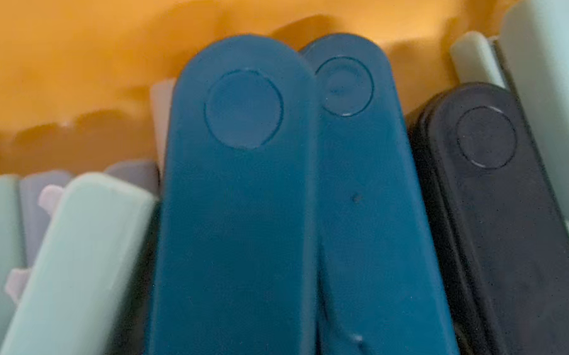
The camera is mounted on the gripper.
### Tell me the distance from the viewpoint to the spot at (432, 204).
Close to 12.1 centimetres.

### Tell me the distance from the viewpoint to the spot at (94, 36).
Close to 9.7 centimetres.

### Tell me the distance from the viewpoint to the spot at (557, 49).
Close to 12.2 centimetres.

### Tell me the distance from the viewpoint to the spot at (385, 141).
Close to 11.7 centimetres.

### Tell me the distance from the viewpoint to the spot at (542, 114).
Close to 12.6 centimetres.

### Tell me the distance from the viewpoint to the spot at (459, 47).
Close to 14.3 centimetres.

